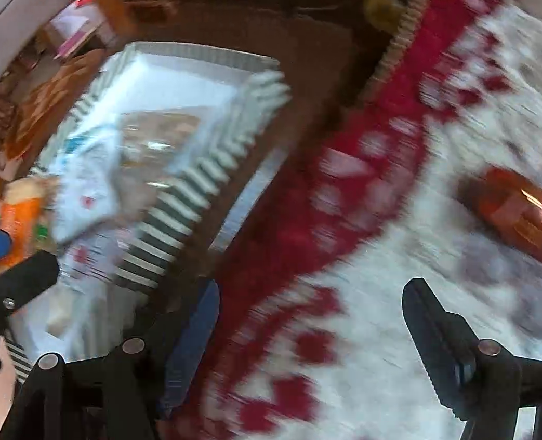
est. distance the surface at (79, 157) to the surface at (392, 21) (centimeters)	46
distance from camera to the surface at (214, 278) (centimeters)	21
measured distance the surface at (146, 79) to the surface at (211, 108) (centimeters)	13
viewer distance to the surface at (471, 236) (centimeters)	15
